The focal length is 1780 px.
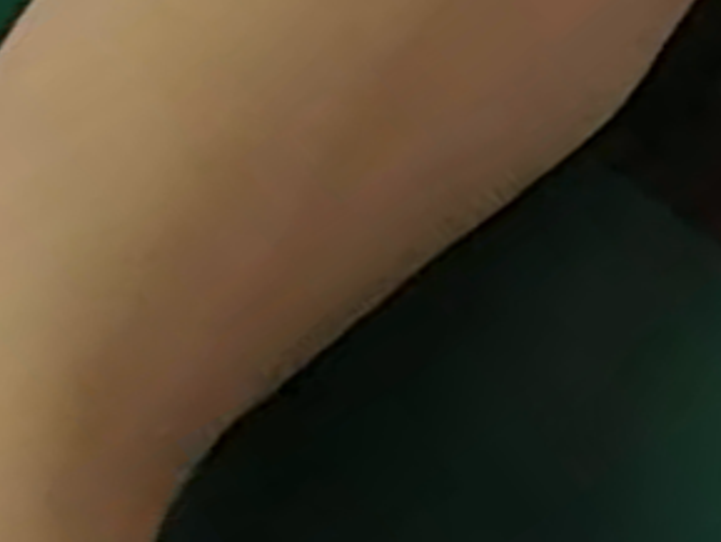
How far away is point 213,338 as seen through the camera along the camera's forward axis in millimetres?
214

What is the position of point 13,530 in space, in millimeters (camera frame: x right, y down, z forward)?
(-36, 27, 184)

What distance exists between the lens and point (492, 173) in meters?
0.269

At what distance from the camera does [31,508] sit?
0.186 m

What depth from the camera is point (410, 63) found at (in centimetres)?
23.9

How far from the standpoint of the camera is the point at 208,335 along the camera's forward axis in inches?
8.38

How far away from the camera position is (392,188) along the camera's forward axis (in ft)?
0.805

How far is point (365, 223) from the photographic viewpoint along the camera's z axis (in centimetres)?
24.2

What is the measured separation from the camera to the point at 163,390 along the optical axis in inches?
8.11

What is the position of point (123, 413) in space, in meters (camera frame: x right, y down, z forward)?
(-0.027, 0.016, 0.200)

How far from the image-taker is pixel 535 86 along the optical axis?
267 mm
